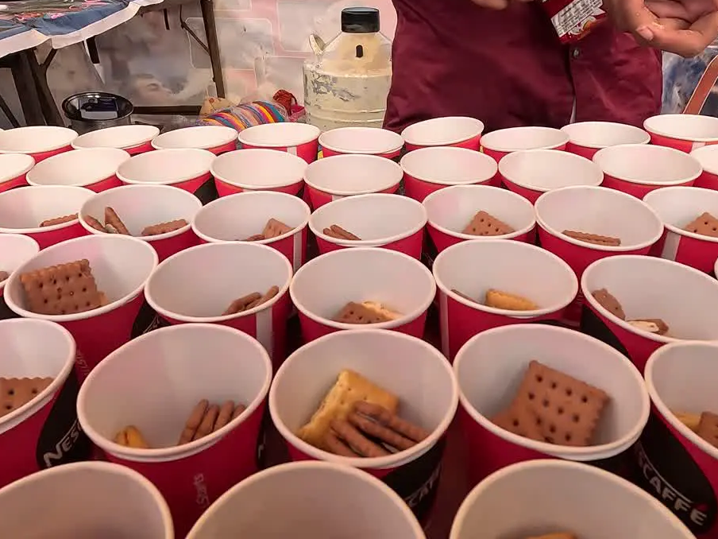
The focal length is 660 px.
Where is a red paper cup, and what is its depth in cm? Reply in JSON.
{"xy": [309, 505], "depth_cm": 22.1}
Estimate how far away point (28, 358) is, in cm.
28.2
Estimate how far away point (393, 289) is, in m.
0.324
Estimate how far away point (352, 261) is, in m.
0.323
